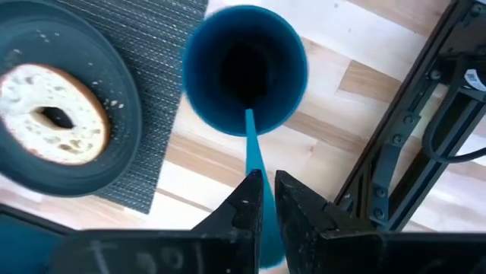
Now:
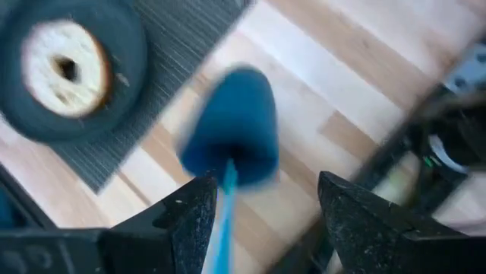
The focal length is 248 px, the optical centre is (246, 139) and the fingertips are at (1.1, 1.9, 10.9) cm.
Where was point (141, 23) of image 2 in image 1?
[105, 38]
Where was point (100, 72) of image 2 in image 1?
[92, 109]
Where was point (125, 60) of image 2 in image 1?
[105, 82]
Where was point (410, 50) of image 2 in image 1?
out of view
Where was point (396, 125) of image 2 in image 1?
[417, 52]
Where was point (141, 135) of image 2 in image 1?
[164, 150]
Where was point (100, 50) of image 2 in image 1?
[77, 84]
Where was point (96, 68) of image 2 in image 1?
[85, 106]
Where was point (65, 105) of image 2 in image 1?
[75, 154]
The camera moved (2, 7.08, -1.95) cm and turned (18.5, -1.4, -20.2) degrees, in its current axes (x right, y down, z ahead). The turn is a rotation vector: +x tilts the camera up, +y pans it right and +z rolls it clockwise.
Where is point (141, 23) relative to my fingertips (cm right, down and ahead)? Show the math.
Match in image 1: (105, 38)
Lens distortion: small
With the camera's turn undone = (105, 38) rotated by (-18.5, 1.4, 20.2) degrees = (151, 86)
Parallax in y = 86 − 23 = 63 px
Pixels from centre = 86 − 139 = -53 px
Depth = (focal length × move down − pixels from centre × move ahead) / parallax = (248 × 7.08 − (-53) × (-1.95)) / 63 = (1755.84 − 103.35) / 63 = 1652.49 / 63 = 26.2 cm
Right of the camera ≈ -11.3 cm
Down from the camera ≈ -12.4 cm
Offset = (right, down, depth) − fingertips = (-11.3, -12.4, 26.2) − (1.1, 1.9, 10.9) = (-12.4, -14.3, 15.3) cm
Between the fingers? no
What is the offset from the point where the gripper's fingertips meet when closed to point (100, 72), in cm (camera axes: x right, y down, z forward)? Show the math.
Match in image 1: (92, 109)
Lens distortion: small
With the camera's turn undone = (92, 109) rotated by (-18.5, 1.4, 20.2) degrees = (109, 139)
Parallax in y = 139 − 72 = 67 px
Pixels from centre = 139 − 139 = 0 px
Depth = (focal length × move down − pixels from centre × move ahead) / parallax = (248 × 7.08 − 0 × (-1.95)) / 67 = (1755.84 − 0) / 67 = 1755.84 / 67 = 26.2 cm
Right of the camera ≈ -15.6 cm
Down from the camera ≈ -7.1 cm
Offset = (right, down, depth) − fingertips = (-15.6, -7.1, 26.2) − (1.1, 1.9, 10.9) = (-16.7, -9.0, 15.3) cm
Between the fingers? no
